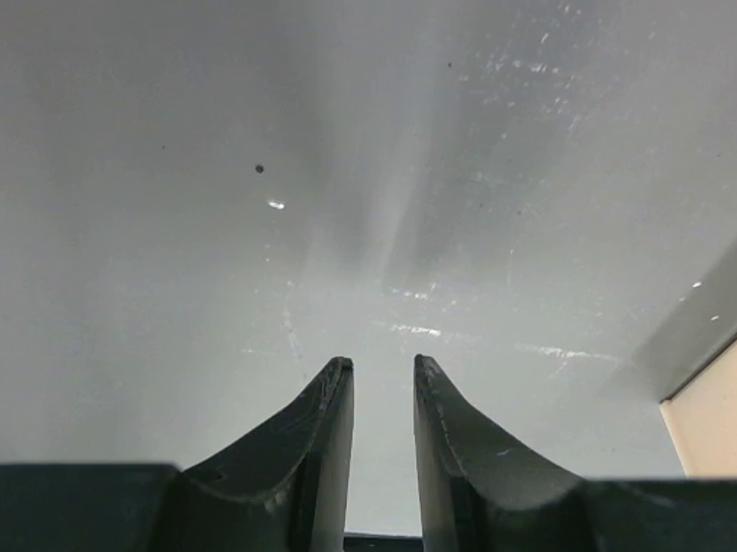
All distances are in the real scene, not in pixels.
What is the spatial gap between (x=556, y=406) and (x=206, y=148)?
0.546ft

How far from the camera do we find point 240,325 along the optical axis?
0.184 metres

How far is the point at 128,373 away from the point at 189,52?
126mm

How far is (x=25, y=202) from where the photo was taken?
14.6cm

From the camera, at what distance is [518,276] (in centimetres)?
17.0

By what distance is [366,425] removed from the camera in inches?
9.15

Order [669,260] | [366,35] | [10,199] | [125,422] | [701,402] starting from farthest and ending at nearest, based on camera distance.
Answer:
[125,422] > [701,402] > [669,260] > [10,199] > [366,35]

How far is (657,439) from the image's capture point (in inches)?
9.72

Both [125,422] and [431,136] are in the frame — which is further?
[125,422]

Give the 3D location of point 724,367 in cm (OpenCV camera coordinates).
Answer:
(12.6, 3.2, 19.6)

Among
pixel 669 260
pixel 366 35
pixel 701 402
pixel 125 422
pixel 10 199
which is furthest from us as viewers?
pixel 125 422

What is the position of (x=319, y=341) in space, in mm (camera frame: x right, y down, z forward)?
(-16, 22, 191)

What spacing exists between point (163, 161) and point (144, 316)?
6.2 cm

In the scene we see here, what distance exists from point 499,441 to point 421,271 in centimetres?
8.5

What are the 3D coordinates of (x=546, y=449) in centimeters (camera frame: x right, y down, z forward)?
(8.0, 7.9, 25.2)

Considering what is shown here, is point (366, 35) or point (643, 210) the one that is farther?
point (643, 210)

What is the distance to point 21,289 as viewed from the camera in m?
0.170

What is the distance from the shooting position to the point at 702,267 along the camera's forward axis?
0.168 m

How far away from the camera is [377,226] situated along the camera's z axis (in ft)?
0.509

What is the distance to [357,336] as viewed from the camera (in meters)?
0.190

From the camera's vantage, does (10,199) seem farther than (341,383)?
Yes

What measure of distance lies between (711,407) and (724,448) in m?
0.015

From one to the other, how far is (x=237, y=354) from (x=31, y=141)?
0.091 m
